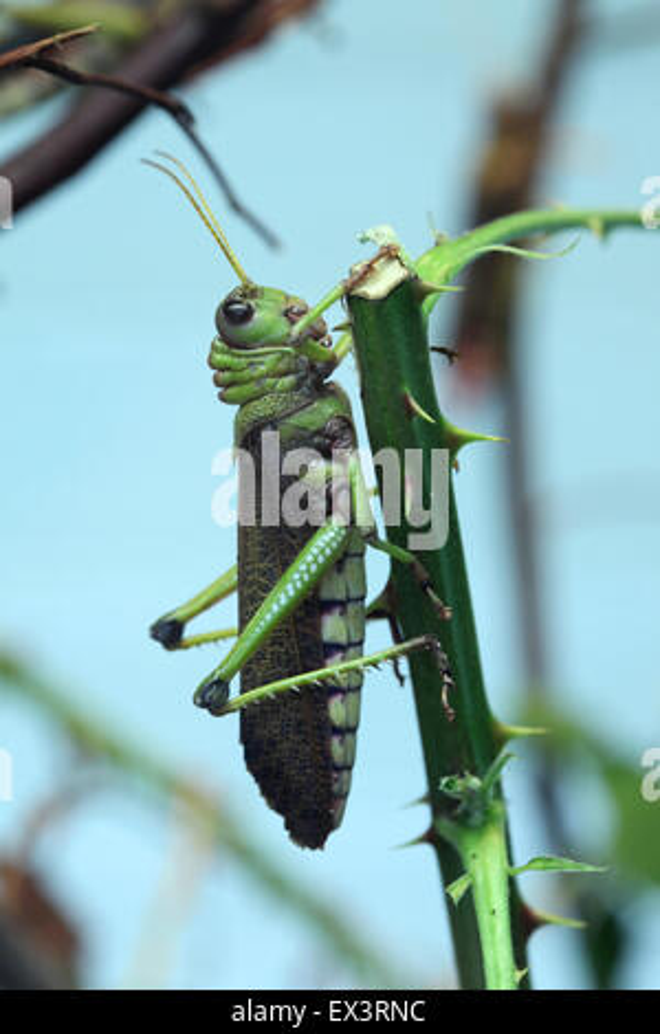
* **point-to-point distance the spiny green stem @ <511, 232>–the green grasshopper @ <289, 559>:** 9.0 cm
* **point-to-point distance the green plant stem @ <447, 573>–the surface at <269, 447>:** 8.3 cm
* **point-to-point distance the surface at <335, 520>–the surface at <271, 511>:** 2.4 cm
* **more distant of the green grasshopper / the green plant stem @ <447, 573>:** The green grasshopper
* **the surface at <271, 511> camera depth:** 40.9 cm
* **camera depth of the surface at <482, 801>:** 32.8 cm
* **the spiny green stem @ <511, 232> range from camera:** 33.6 cm
